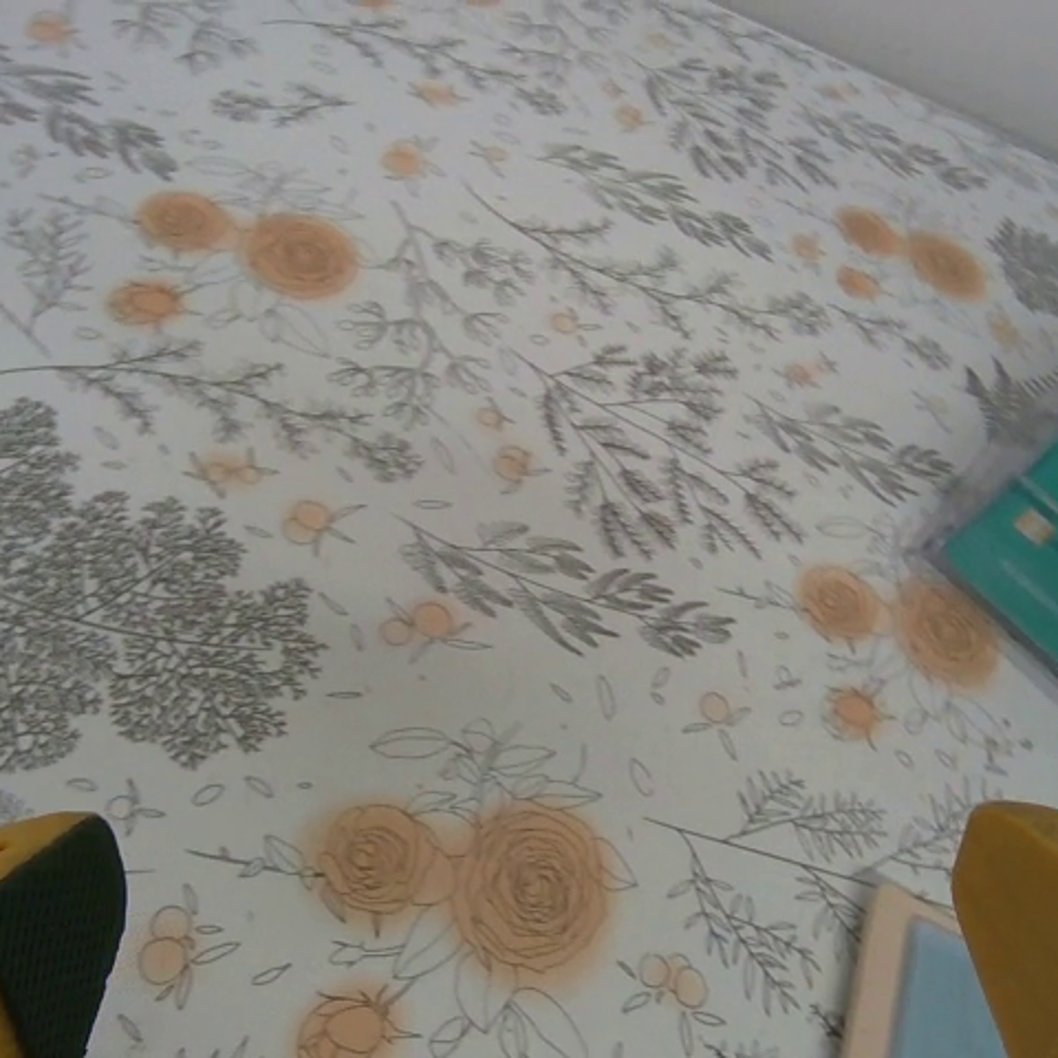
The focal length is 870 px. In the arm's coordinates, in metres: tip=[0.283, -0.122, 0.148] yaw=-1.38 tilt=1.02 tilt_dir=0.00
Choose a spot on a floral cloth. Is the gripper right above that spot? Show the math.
Floral cloth: pixel (397, 430)
Where the gripper would land: (371, 964)
Offset right in the picture: about -0.005 m, ignoring height (the point only appears right of the landing spot because of the viewpoint)
Offset up in the picture: about 0.155 m
Picture right, in the arm's axes = (cos(yaw), sin(yaw)) = (cos(-1.38), sin(-1.38)) = (0.190, -0.982)
Picture up, in the arm's axes = (-sin(yaw), cos(yaw)) = (0.982, 0.190)
Move = offset right * picture right + offset up * picture up = -0.005 * (0.190, -0.982) + 0.155 * (0.982, 0.190) = (0.151, 0.034) m
New position = tip + move = (0.283, -0.122) + (0.151, 0.034) = (0.434, -0.088) m
Distance to move = sqrt(0.151^2 + 0.034^2) = 0.155 m
Lined up (within 0.02 m)? 0.155 >= 0.02, so no
